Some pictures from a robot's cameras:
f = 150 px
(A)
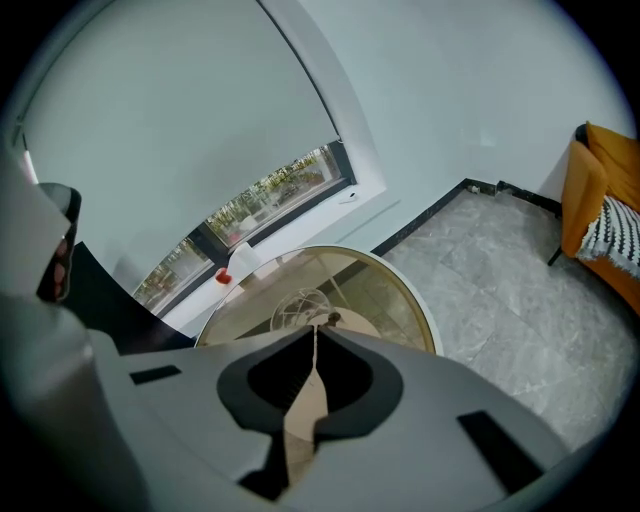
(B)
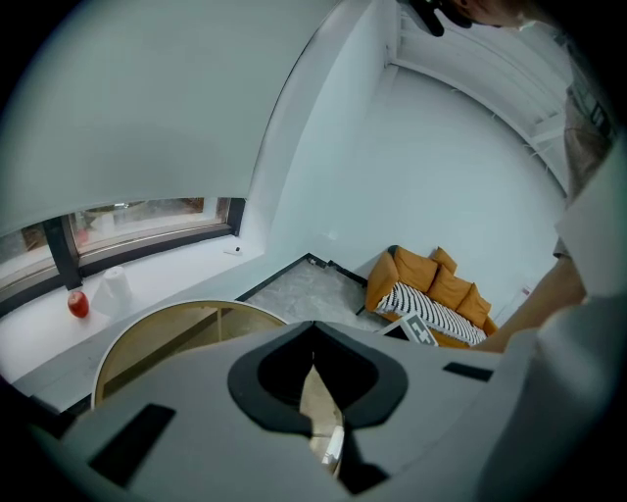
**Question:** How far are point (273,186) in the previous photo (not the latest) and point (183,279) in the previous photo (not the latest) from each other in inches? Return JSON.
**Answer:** {"answer_in": 35.2}

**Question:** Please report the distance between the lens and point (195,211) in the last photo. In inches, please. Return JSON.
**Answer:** {"answer_in": 35.2}

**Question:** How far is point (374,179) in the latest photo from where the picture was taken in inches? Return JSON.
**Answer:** {"answer_in": 56.2}

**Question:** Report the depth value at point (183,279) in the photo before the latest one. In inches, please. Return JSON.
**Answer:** {"answer_in": 33.1}

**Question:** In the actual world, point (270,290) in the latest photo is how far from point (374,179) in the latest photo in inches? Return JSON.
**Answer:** {"answer_in": 59.3}

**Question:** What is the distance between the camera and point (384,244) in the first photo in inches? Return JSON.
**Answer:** {"answer_in": 33.4}

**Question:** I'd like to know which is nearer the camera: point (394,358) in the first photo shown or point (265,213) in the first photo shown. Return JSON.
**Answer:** {"answer": "point (394,358) in the first photo shown"}

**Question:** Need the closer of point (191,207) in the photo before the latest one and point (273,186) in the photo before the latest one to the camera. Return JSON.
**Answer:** {"answer": "point (191,207) in the photo before the latest one"}

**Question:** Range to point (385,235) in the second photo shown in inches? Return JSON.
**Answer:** {"answer_in": 61.0}

